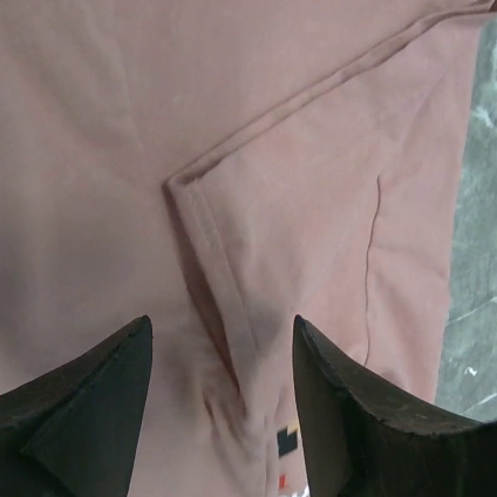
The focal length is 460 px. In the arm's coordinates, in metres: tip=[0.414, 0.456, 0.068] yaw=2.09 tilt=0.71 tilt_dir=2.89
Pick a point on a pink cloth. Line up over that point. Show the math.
Pink cloth: at (216, 164)
Spot straight below the gripper: (174, 286)
Gap right in the picture ≈ 0.017 m
Gap up in the picture ≈ 0.046 m
Picture right, in the arm's axes = (cos(yaw), sin(yaw)) = (cos(2.09), sin(2.09)) = (-0.496, 0.868)
Picture up, in the arm's axes = (-sin(yaw), cos(yaw)) = (-0.868, -0.496)
Move = gap right × picture right + gap up × picture up = 0.017 × (-0.496, 0.868) + 0.046 × (-0.868, -0.496) = (-0.048, -0.008) m
Goal = tip + move = (0.414, 0.456) + (-0.048, -0.008) = (0.366, 0.448) m
Distance to move = √((-0.048)² + (-0.008)²) = 0.049 m
Lined up already (within 0.02 m)? 0.049 ≥ 0.02, so no
